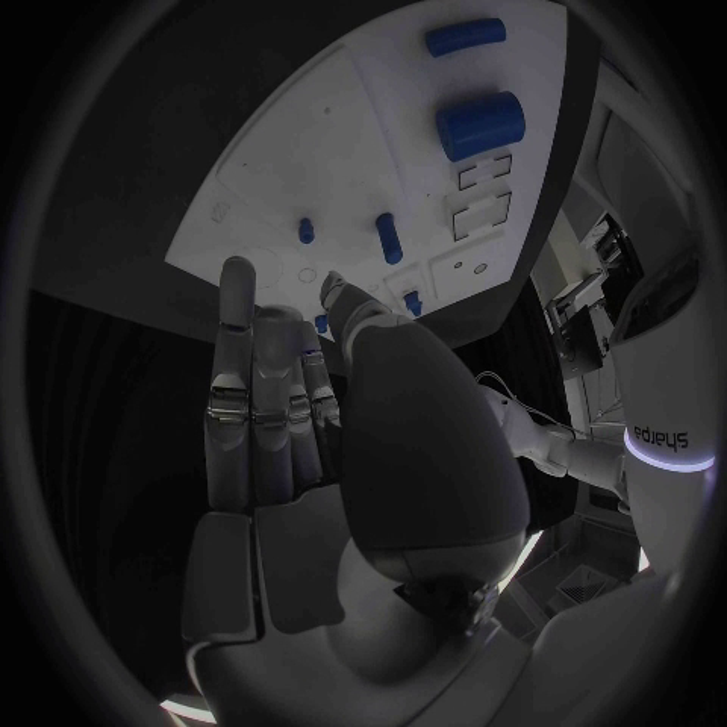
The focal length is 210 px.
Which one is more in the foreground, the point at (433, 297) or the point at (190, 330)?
The point at (190, 330)
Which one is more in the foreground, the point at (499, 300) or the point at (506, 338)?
The point at (499, 300)
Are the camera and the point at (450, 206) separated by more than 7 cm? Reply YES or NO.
YES
